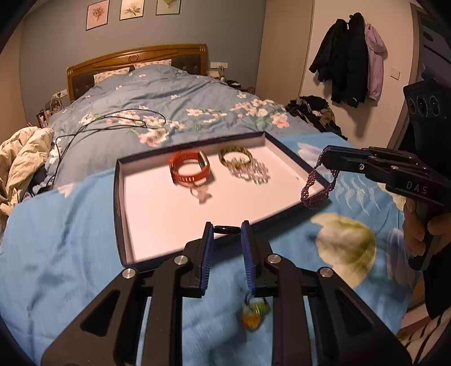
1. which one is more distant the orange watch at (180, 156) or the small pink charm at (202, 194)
I'd go with the orange watch.
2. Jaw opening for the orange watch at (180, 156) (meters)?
About 0.062 meters, judging by the image.
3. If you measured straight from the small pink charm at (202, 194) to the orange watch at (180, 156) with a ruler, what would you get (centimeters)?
I'd say 9.0 centimeters.
